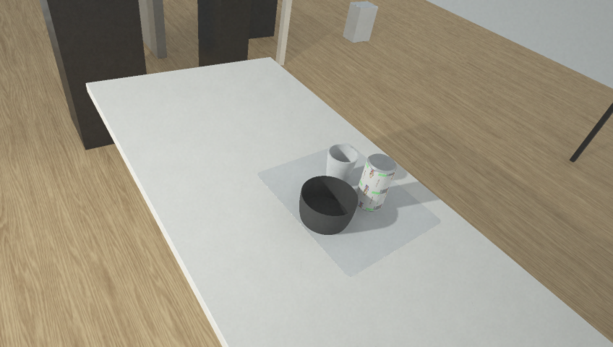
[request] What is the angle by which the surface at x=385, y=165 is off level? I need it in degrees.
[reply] 0°
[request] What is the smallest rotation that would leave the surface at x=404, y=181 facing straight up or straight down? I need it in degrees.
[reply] 0°
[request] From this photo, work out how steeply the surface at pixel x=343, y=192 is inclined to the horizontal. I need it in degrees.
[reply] 86°
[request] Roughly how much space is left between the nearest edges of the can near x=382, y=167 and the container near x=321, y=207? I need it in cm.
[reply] 2.8 centimeters
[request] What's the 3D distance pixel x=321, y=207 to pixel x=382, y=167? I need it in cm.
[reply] 16.1 centimeters
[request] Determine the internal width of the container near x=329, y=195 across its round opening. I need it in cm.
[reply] 11.9 centimeters
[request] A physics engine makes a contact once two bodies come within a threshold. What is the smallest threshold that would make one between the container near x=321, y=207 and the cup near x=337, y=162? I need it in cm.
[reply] 3.1 centimeters
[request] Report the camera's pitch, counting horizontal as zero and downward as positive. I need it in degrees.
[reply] 40°
